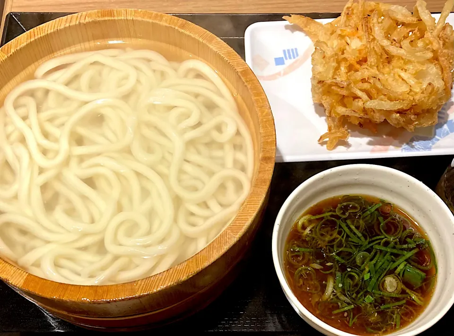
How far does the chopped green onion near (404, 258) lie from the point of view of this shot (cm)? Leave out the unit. 49.1
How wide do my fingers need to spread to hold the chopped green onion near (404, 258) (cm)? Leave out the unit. 0.4
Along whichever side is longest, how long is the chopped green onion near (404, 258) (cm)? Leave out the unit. 2.4
